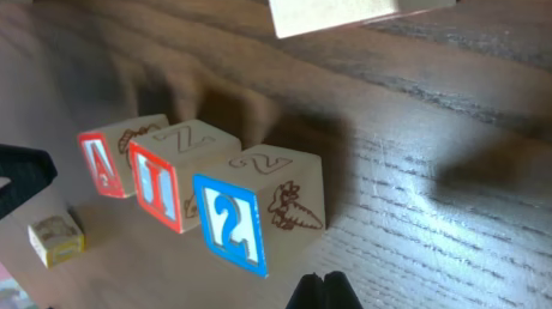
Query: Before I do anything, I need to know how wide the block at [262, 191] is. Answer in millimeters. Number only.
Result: 39
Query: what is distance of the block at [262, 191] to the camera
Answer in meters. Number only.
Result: 0.106
